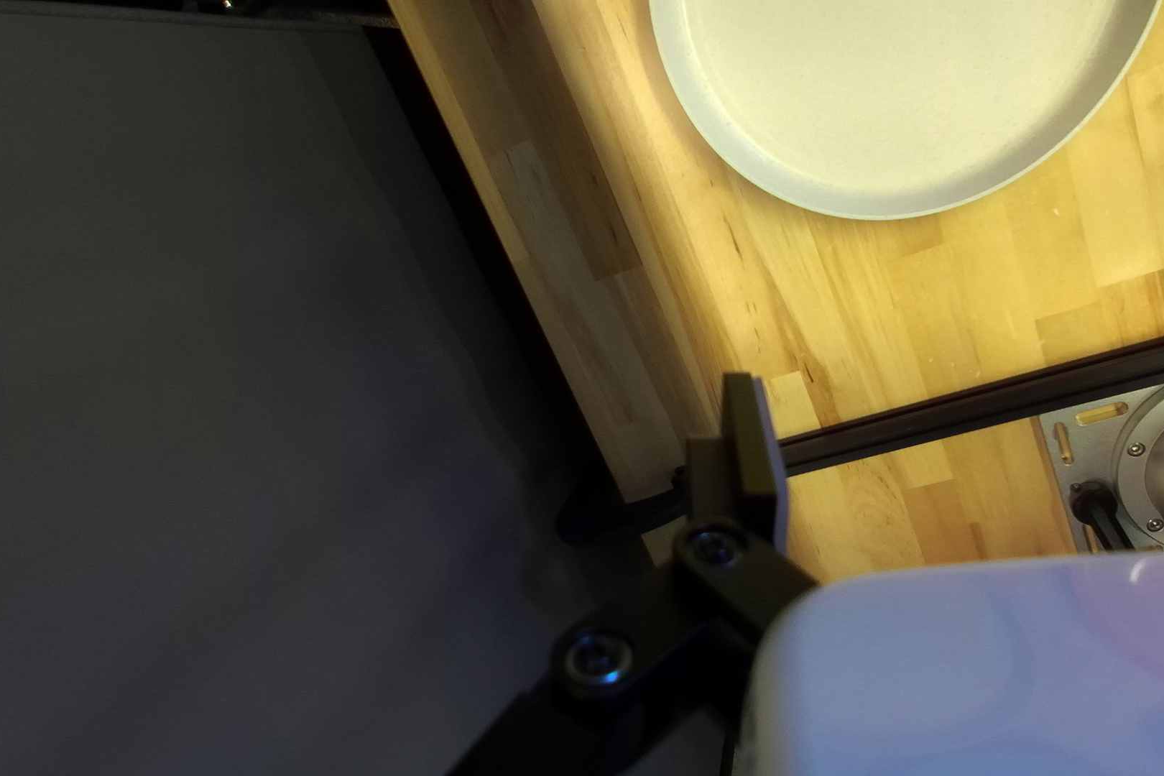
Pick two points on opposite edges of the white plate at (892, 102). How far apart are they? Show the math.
Real size ≈ 21.4 cm
Edges: (685, 110), (1096, 110)
Apparent size = 1096 - 685 = 411 px
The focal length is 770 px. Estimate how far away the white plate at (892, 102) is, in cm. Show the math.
Depth = focal length * real size / apparent size = 770 * 21.4 / 411 = 40.1 cm
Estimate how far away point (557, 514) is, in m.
0.604
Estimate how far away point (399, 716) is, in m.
0.412
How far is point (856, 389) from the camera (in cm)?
49.3
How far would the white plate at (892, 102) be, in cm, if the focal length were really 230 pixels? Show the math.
Depth = focal length * real size / apparent size = 230 * 21.4 / 411 = 12.0 cm
